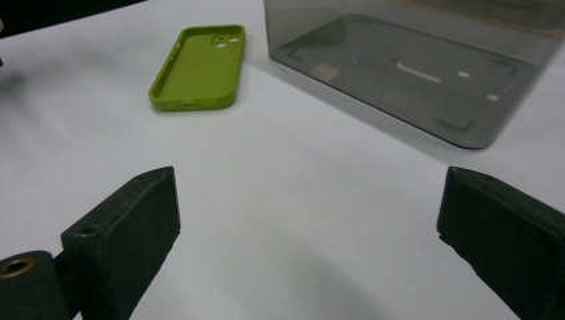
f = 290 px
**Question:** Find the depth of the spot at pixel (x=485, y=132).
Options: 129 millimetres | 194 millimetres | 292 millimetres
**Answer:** 194 millimetres

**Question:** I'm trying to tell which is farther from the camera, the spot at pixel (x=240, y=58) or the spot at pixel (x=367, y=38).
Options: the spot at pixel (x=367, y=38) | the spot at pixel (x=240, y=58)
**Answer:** the spot at pixel (x=240, y=58)

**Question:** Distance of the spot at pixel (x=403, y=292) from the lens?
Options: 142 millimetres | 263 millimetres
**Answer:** 142 millimetres

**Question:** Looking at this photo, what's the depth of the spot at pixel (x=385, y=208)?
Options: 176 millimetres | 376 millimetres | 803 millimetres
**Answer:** 176 millimetres

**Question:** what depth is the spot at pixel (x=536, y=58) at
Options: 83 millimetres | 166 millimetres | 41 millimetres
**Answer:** 166 millimetres

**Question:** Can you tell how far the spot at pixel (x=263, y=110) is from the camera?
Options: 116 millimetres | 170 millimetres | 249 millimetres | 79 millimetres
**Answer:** 249 millimetres

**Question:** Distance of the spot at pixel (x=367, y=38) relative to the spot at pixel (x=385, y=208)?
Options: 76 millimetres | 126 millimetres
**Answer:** 126 millimetres

